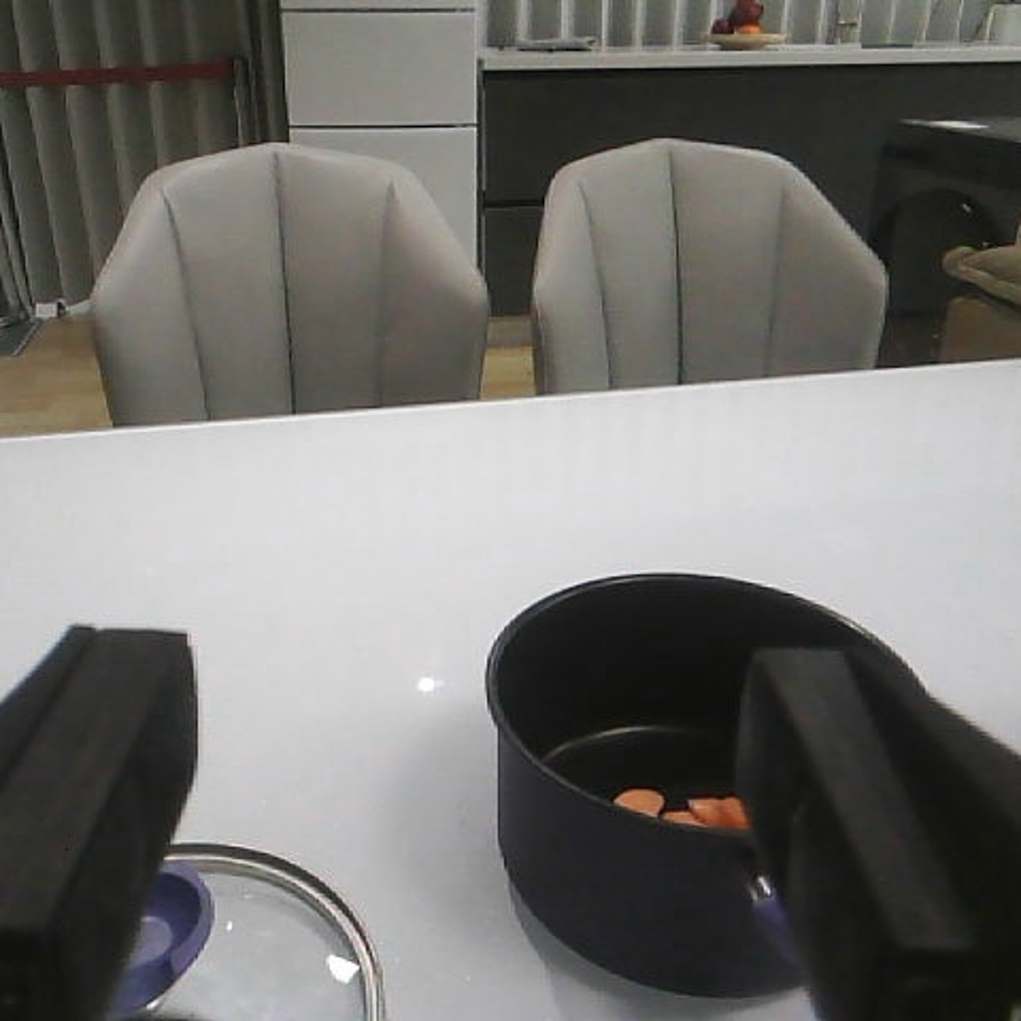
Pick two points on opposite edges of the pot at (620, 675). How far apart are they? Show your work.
True size ≈ 17.0 cm
Edge pixels: (608, 969), (703, 576)
Size in the image = √((703 - 608)² + (969 - 576)²) = 404 px
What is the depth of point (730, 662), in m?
0.48
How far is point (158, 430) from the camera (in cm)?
89.2
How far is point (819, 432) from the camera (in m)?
0.89
